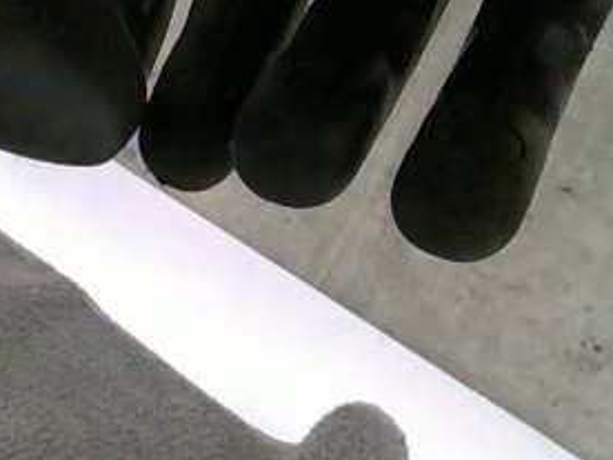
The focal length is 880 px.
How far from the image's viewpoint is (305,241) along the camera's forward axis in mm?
757

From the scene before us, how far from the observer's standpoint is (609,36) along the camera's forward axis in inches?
25.65

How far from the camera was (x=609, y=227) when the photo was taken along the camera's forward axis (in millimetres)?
662

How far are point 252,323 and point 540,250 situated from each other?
0.727 ft

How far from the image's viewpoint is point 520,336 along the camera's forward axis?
693 millimetres

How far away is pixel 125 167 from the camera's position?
0.811 metres

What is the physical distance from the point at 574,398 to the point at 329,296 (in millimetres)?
204

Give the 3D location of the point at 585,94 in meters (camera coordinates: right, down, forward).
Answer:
(0.196, -0.096, 0.661)

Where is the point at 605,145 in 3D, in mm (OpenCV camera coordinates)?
(209, -60, 659)

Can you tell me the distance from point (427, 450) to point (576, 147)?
9.57 inches

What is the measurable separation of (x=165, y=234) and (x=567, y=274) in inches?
12.41

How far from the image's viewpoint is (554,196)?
26.58 inches

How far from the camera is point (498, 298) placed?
27.47 inches

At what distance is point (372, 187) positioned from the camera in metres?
0.729

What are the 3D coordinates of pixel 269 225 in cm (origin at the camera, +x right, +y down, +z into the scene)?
(-3.3, -0.4, 76.7)

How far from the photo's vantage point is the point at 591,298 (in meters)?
0.671
